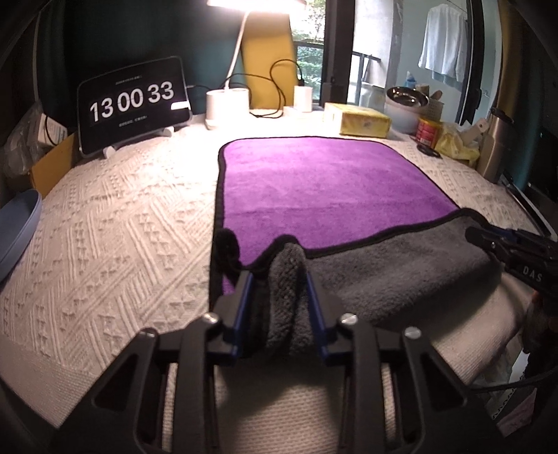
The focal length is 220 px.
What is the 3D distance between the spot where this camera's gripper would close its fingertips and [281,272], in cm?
2.2

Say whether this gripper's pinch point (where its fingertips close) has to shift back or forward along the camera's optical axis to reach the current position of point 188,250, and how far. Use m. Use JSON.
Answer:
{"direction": "forward", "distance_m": 0.023}

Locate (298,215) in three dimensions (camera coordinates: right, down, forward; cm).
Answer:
(1.8, -0.9, 18.2)

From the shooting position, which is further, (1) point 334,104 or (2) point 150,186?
(1) point 334,104

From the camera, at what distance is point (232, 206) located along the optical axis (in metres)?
0.19

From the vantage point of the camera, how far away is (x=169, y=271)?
0.14 meters

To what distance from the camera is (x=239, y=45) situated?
0.31m

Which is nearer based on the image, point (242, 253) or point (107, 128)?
point (242, 253)

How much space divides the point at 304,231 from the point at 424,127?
1.442 feet

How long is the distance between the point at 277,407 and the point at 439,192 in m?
0.30

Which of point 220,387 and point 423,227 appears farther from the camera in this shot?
point 423,227

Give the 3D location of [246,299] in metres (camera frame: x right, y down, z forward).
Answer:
(-0.014, 0.033, 0.091)

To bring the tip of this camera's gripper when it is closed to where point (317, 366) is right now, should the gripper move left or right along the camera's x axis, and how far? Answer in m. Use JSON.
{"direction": "right", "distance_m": 0.022}

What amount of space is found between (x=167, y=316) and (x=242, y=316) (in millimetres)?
66

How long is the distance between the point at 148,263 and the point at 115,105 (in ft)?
1.26

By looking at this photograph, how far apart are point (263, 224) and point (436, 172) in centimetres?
32.2

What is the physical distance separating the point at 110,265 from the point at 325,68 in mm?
723

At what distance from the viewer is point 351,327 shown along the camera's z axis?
70 millimetres

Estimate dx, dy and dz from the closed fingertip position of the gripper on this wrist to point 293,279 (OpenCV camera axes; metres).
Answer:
(0.009, -0.006, -0.020)

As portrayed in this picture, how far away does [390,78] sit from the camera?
5.465 feet

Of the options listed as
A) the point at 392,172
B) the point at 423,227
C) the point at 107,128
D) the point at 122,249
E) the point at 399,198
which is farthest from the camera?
the point at 107,128

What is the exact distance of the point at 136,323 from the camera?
0.339ft

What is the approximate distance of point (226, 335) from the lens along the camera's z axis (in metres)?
0.07

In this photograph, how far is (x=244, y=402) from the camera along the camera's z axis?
3.10 inches

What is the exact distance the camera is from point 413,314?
106 millimetres

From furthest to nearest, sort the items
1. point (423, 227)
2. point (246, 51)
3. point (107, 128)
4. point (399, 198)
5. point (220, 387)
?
point (246, 51), point (107, 128), point (399, 198), point (423, 227), point (220, 387)

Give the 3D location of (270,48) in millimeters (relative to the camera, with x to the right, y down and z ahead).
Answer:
(-16, -385, 346)
